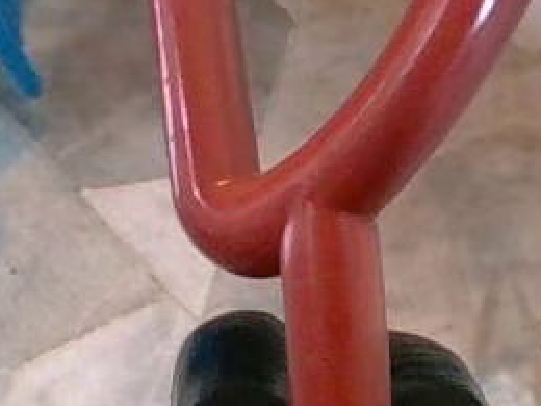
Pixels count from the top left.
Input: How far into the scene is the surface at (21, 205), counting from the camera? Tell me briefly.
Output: The camera sees the surface at (21, 205) at a depth of 87.7cm.
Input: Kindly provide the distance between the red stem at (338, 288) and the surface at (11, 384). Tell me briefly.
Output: A string stretched from the red stem at (338, 288) to the surface at (11, 384) would measure 78.2cm.
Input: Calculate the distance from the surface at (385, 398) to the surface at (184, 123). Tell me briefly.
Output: The estimated distance from the surface at (184, 123) to the surface at (385, 398) is 3.0cm.
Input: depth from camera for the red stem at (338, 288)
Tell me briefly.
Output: The red stem at (338, 288) appears at a camera distance of 6.3cm.
